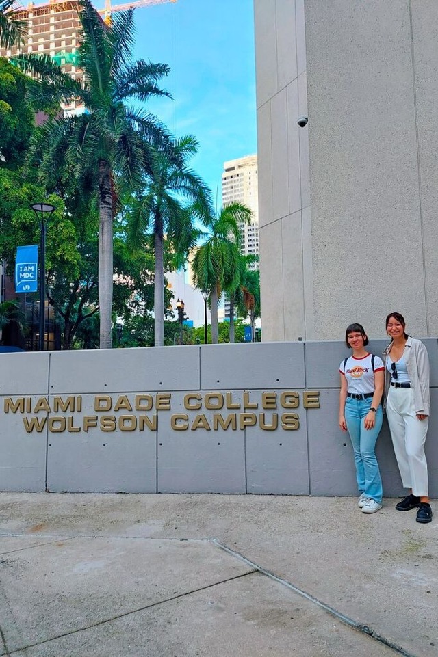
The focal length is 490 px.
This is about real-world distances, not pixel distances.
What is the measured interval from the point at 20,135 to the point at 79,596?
28371mm

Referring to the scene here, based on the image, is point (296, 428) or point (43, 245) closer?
point (296, 428)

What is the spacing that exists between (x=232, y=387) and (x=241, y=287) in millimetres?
34874

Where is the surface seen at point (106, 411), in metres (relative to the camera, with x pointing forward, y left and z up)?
(5.90, 1.36, -1.01)

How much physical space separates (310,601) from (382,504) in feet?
7.24

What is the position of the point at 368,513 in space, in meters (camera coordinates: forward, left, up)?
(4.59, -1.40, -1.74)

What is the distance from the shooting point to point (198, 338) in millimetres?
77312

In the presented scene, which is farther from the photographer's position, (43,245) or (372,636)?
(43,245)

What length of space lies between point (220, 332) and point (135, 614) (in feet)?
248

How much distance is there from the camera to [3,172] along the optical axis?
23562 mm

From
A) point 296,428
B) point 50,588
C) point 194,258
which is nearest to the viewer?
point 50,588

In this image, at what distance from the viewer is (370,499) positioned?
4.70 metres

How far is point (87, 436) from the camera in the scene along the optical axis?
592 cm

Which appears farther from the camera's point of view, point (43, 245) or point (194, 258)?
point (194, 258)

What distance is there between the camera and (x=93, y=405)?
595 centimetres

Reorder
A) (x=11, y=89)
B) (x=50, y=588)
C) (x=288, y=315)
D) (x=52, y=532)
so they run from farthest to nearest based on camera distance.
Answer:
(x=11, y=89) → (x=288, y=315) → (x=52, y=532) → (x=50, y=588)

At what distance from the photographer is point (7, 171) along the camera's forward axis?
23.8 meters

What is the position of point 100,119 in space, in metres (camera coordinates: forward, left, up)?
(20.70, 5.00, 8.87)

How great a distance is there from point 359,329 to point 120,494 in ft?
10.7

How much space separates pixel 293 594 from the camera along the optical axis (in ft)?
9.91

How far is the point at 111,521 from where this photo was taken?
469 cm

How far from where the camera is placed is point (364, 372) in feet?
15.9

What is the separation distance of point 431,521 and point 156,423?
9.91 feet
